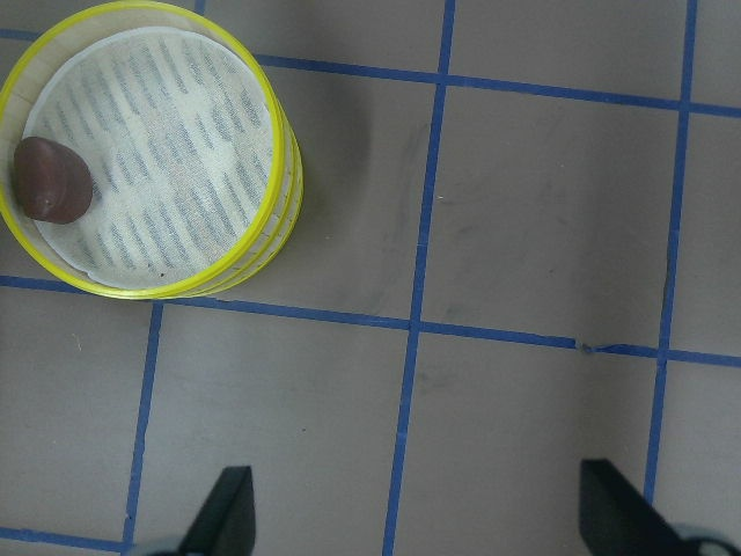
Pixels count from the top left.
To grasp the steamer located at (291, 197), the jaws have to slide left.
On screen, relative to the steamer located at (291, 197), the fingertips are lower.
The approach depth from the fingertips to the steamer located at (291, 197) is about 30.8 cm.
